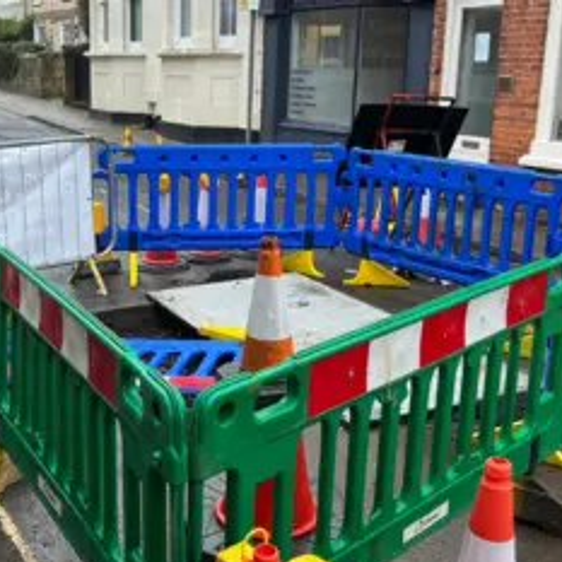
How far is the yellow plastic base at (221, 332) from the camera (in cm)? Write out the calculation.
Edges: (197, 330), (245, 333)
Real span ≈ 31.9 cm
Span in pixels = √((245 - 197)² + (333 - 330)²) = 48 px
Focal length ≈ 910 px
Depth = focal length × real span / span in pixels = 910 × 31.9 / 48 = 604.8 cm
